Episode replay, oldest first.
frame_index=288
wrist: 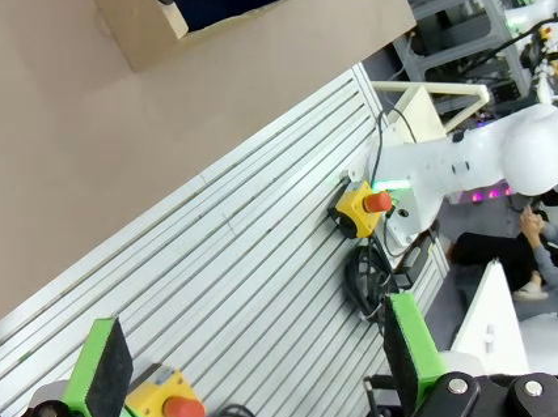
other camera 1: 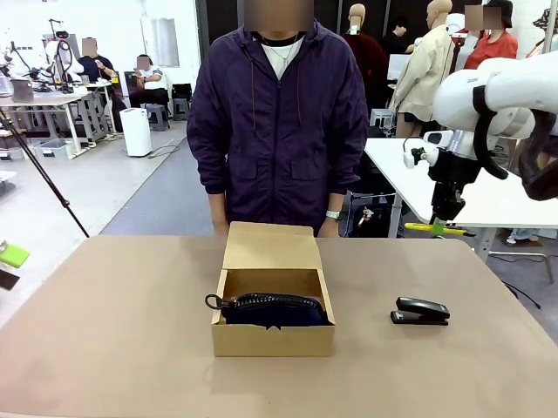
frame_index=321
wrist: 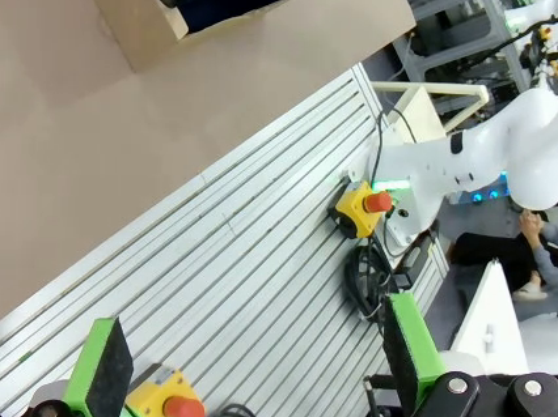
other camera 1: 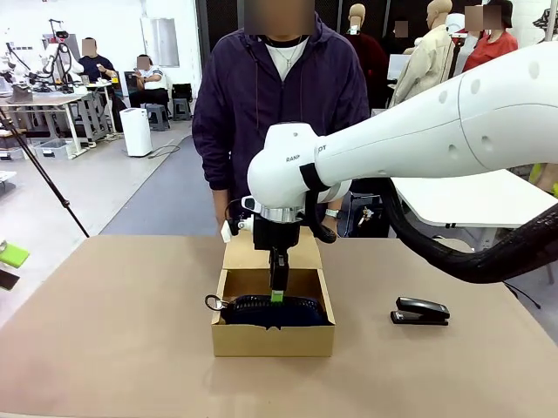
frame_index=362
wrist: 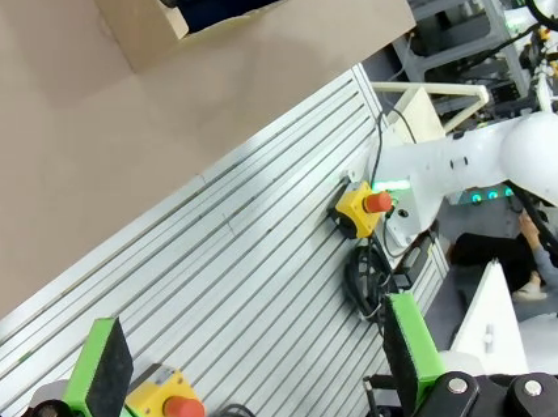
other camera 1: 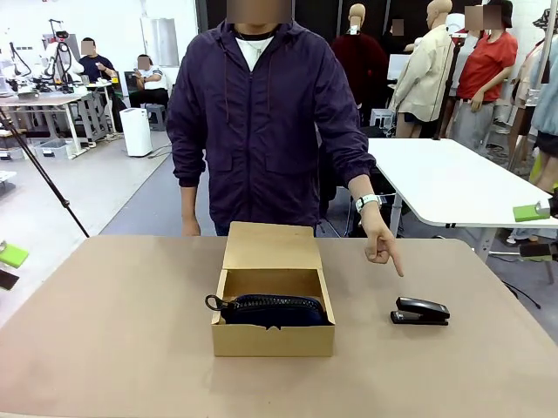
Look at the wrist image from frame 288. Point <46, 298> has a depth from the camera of 0.512 m.
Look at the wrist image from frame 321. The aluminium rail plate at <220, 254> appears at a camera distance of 0.694 m.
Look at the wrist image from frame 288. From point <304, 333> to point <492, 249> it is 2.049 m.
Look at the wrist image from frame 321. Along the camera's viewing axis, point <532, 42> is 2.212 m out.
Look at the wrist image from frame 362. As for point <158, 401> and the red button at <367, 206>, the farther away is the red button at <367, 206>.
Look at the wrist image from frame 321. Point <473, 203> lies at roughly 2.877 m from the camera.
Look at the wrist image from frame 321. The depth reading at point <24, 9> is 0.379 m.
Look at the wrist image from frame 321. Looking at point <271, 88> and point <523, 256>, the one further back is point <523, 256>.
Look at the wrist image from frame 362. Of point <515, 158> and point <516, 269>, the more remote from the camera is point <516, 269>.
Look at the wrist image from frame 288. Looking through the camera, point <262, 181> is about 0.767 m away.
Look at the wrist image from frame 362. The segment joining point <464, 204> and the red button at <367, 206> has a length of 2.208 m.
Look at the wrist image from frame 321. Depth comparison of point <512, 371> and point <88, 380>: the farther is point <512, 371>.
